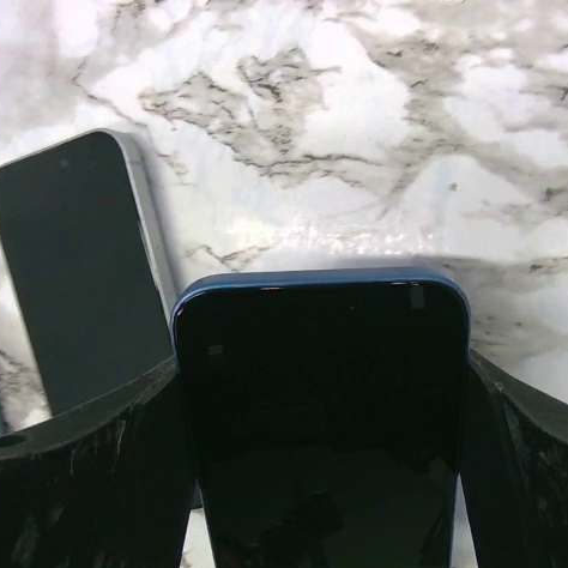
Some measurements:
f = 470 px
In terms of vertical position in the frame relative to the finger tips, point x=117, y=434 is further down.
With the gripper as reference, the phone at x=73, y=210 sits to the left.
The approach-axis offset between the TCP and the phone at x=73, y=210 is 56 mm.
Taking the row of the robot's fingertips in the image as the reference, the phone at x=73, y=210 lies above it.
